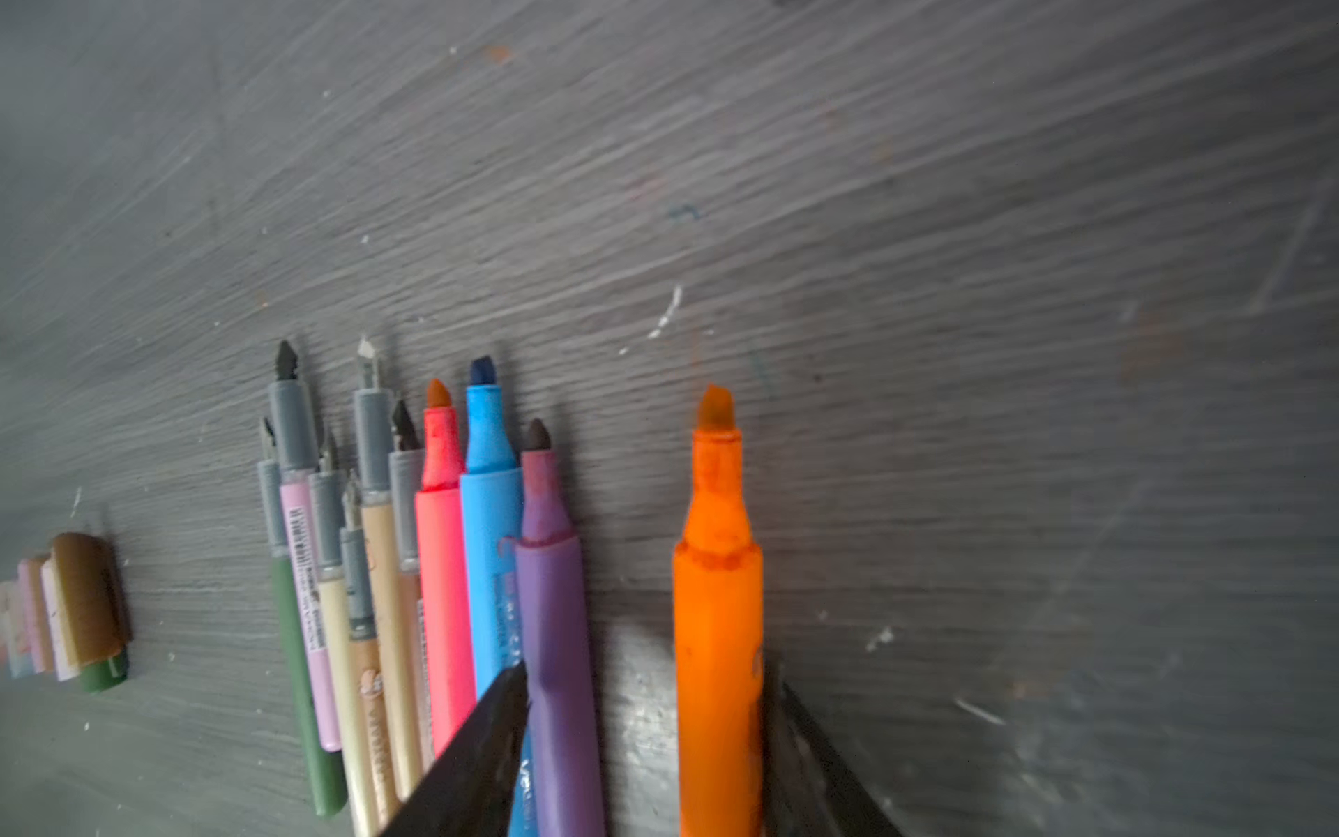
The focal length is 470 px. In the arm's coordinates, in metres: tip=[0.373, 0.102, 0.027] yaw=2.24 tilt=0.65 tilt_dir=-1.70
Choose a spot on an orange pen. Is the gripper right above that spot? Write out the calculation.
Orange pen: at (718, 556)
Where the gripper would land: (666, 660)
Offset right in the image ≈ 0.020 m
Offset up in the image ≈ 0.030 m
Image right, in the arm's axes = (cos(yaw), sin(yaw)) = (cos(2.24), sin(2.24)) = (-0.620, 0.784)
Image up, in the arm's axes = (-sin(yaw), cos(yaw)) = (-0.784, -0.620)
Move = offset right · image right + offset up · image up = 0.020 · (-0.620, 0.784) + 0.030 · (-0.784, -0.620) = (-0.036, -0.003) m
Target = tip + move = (0.373, 0.102) + (-0.036, -0.003) = (0.337, 0.099) m
Length of the move = √((-0.036)² + (-0.003)²) = 0.036 m
Lined up (within 0.02 m)? 0.036 ≥ 0.02, so no
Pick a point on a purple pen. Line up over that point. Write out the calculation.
Purple pen: at (555, 635)
Where the gripper would land: (666, 660)
Offset right in the image ≈ -0.021 m
Offset up in the image ≈ 0.005 m
Image right, in the arm's axes = (cos(yaw), sin(yaw)) = (cos(2.24), sin(2.24)) = (-0.620, 0.784)
Image up, in the arm's axes = (-sin(yaw), cos(yaw)) = (-0.784, -0.620)
Move = offset right · image right + offset up · image up = -0.021 · (-0.620, 0.784) + 0.005 · (-0.784, -0.620) = (0.009, -0.020) m
Target = tip + move = (0.373, 0.102) + (0.009, -0.020) = (0.382, 0.082) m
Length of the move = √(0.009² + (-0.020)²) = 0.022 m
Already lined up (within 0.02 m)? 0.022 ≥ 0.02, so no
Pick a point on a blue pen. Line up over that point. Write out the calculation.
Blue pen: at (490, 480)
Where the gripper would land: (666, 660)
Offset right in the image ≈ -0.038 m
Offset up in the image ≈ 0.038 m
Image right, in the arm's axes = (cos(yaw), sin(yaw)) = (cos(2.24), sin(2.24)) = (-0.620, 0.784)
Image up, in the arm's axes = (-sin(yaw), cos(yaw)) = (-0.784, -0.620)
Move = offset right · image right + offset up · image up = -0.038 · (-0.620, 0.784) + 0.038 · (-0.784, -0.620) = (-0.006, -0.053) m
Target = tip + move = (0.373, 0.102) + (-0.006, -0.053) = (0.367, 0.049) m
Length of the move = √((-0.006)² + (-0.053)²) = 0.053 m
Already lined up (within 0.02 m)? 0.053 ≥ 0.02, so no
